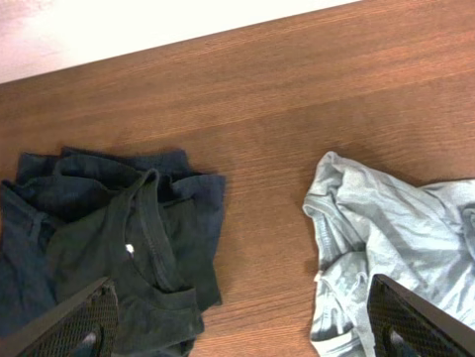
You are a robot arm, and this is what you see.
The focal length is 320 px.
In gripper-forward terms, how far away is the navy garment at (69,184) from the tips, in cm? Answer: 29.3cm.
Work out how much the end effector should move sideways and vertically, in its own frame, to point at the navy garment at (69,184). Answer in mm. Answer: Left by 225mm, down by 115mm.
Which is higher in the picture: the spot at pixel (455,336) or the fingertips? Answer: The fingertips.
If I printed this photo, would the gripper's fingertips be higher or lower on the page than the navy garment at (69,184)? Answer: Lower.
